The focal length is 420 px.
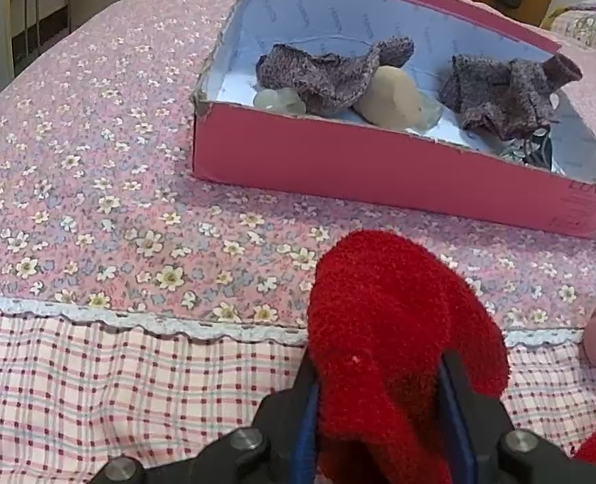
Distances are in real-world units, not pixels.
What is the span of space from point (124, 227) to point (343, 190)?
113mm

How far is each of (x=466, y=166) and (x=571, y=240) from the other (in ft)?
0.367

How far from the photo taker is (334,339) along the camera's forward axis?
0.100 metres

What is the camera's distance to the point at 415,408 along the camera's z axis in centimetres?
9.8

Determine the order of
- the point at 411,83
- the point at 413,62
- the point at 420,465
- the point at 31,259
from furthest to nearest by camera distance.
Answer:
1. the point at 413,62
2. the point at 411,83
3. the point at 31,259
4. the point at 420,465

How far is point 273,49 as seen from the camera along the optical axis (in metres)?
0.285

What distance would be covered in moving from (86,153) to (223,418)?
165 mm

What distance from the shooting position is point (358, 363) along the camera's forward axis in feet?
0.314

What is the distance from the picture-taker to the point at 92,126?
0.758 ft

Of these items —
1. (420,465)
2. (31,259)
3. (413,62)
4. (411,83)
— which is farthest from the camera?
(413,62)

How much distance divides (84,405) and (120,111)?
18.3cm

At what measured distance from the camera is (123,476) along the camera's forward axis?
6.9 centimetres

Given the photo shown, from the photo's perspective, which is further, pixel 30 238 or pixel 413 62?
pixel 413 62

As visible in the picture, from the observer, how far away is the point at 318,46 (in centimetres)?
32.0

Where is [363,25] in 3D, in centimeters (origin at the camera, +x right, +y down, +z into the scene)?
(4.7, -17.5, 30.5)

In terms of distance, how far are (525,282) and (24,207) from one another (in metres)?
0.269

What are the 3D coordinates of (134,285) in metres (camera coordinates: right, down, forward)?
(-0.069, 0.017, 0.167)

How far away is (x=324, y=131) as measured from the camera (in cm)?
19.2

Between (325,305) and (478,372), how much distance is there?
0.187ft

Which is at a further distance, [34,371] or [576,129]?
[576,129]

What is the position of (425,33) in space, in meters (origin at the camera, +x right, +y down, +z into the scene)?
(0.099, -0.174, 0.307)

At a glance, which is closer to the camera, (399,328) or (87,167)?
(399,328)

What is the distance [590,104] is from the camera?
1.790 ft
